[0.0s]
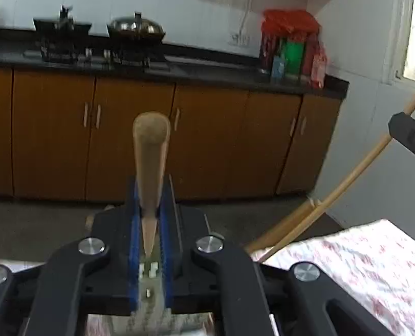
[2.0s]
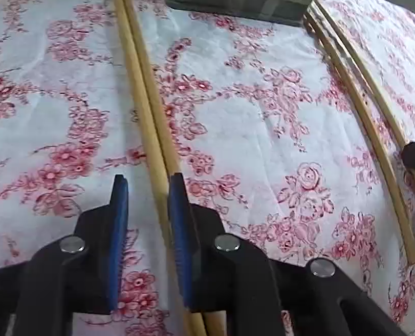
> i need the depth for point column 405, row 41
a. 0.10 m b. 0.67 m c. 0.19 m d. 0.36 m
d.
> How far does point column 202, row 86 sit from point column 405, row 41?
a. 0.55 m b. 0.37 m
b.
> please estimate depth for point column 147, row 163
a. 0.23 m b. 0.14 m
b.
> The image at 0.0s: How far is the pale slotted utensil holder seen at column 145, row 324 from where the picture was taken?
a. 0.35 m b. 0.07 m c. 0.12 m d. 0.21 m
a.
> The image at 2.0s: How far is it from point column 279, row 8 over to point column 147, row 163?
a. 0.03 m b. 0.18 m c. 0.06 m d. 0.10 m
b.
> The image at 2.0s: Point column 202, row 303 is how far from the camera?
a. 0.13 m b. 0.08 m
b.
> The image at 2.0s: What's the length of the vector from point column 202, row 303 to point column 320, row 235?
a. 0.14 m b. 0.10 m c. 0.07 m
b.
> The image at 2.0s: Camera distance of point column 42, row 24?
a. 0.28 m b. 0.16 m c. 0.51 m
b.
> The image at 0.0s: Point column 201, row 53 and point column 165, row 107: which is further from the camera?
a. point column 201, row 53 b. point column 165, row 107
a.
